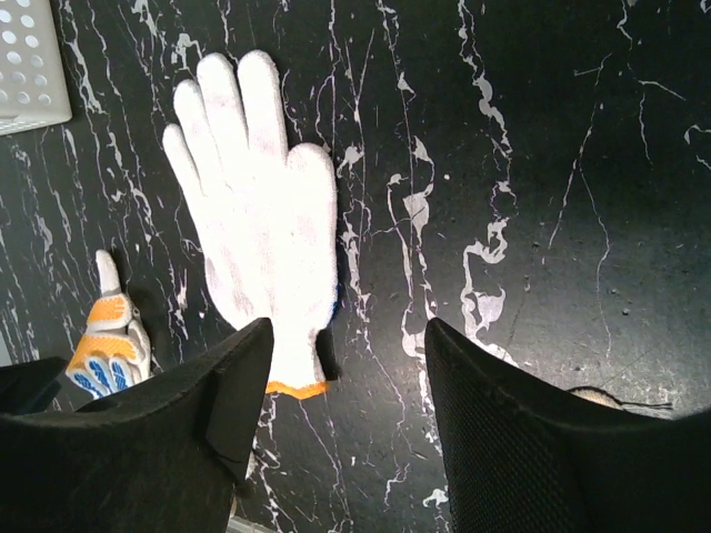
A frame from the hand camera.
[request] How far off is the spot at 2,400 from the spot at 468,107? (in cm)
[reply] Roughly 39.5 centimeters.
[request] how far away is the spot at 352,280 from the camera in this shot
(in cm)
[reply] Roughly 26.1 centimeters.
[request] Of the spot at 388,451 and the spot at 627,81, which one is farther from the camera?
[reply] The spot at 388,451.
[request] What's the straight distance from the spot at 388,451 over to the spot at 296,433? (in cm)
[reply] Roughly 7.9 centimeters.
[request] I wonder if the spot at 433,439 is further away from the camera than the spot at 2,400.
[reply] Nope.
[request] What's the camera depth reading for the spot at 468,107? (in cm)
[reply] Roughly 20.1 centimeters.
